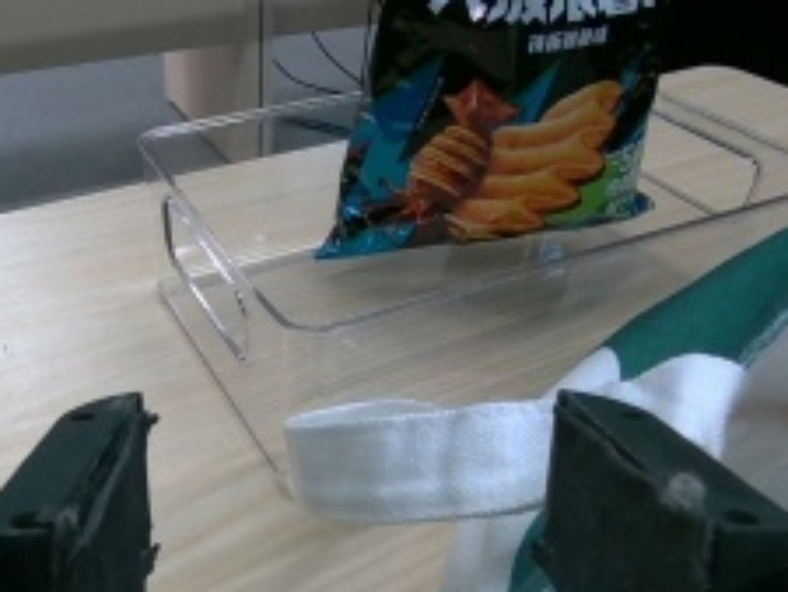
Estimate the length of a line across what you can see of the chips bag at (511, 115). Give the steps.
True size ≈ 12.4 cm
Endpoints: (362, 115), (646, 115)
Size in the image = 646 - 362 = 284 px
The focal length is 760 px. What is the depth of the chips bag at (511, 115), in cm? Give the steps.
Distance from the camera = focal length · true size / size in the image = 760 · 12.4 / 284 = 33.2 cm
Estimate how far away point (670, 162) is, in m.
0.504
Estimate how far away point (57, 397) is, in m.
0.314
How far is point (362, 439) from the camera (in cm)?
17.3
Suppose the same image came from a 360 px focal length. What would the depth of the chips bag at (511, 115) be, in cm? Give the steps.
Distance from the camera = focal length · true size / size in the image = 360 · 12.4 / 284 = 15.7 cm
